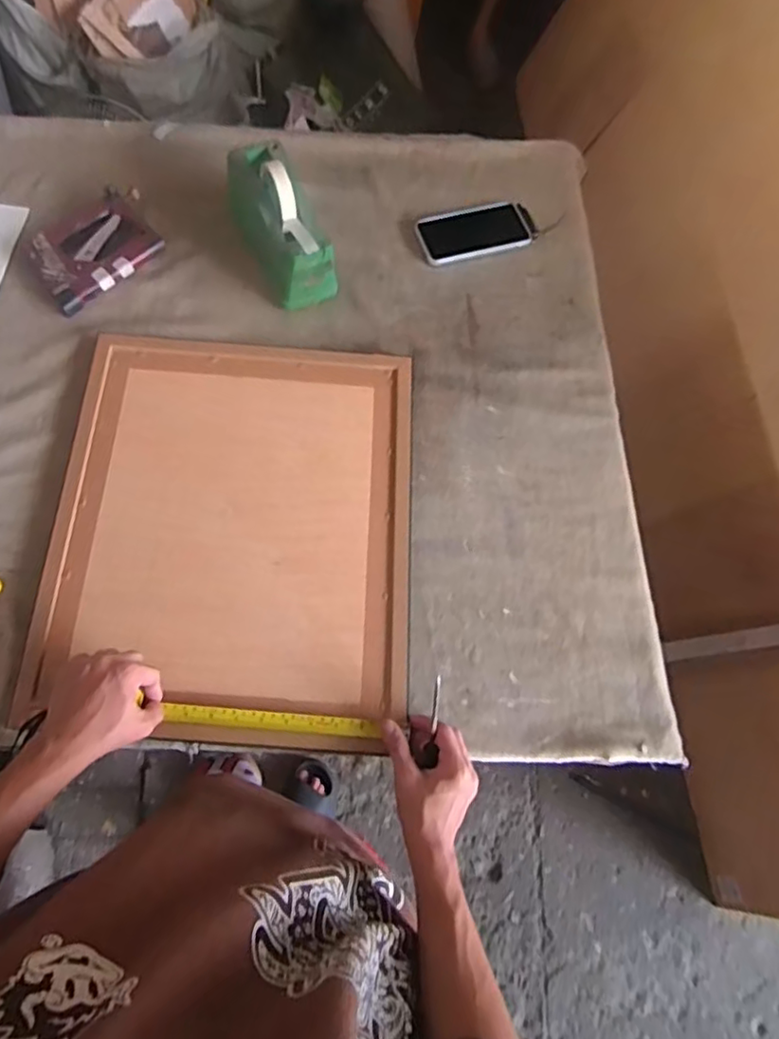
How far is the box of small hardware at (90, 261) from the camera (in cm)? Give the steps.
Edge pixels: (45, 283), (143, 218)
Real span across the line of sight ≈ 16.4 cm
Span in pixels = √((143 − 45)² + (283 − 218)²) = 118 px
Focal length ≈ 610 px
Depth = focal length × real span / span in pixels = 610 × 16.4 / 118 = 84.8 cm
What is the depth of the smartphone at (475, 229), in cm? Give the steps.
Edge pixels: (418, 244), (532, 218)
Real span across the line of sight ≈ 17.1 cm
Span in pixels = √((532 − 418)² + (244 − 218)²) = 117 px
Depth = focal length × real span / span in pixels = 610 × 17.1 / 117 = 89.2 cm
